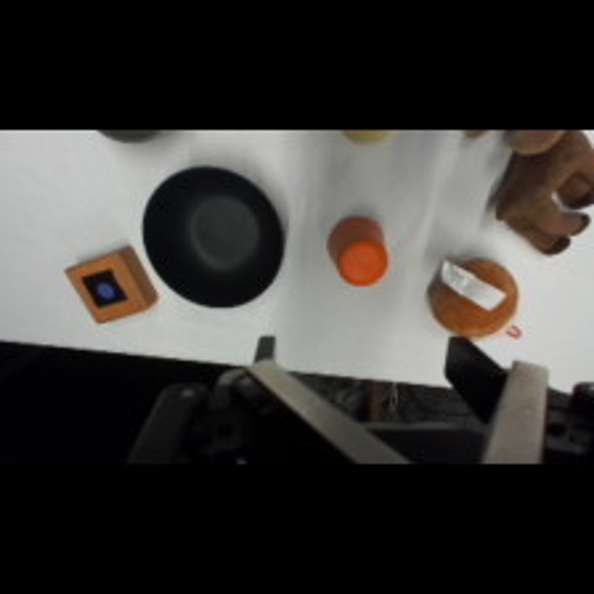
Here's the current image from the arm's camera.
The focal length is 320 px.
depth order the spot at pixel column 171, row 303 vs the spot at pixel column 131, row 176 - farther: the spot at pixel column 171, row 303
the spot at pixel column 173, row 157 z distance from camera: 16.3 inches
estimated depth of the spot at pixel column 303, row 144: 15.7 inches
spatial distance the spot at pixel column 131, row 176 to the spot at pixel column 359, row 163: 11.8 inches
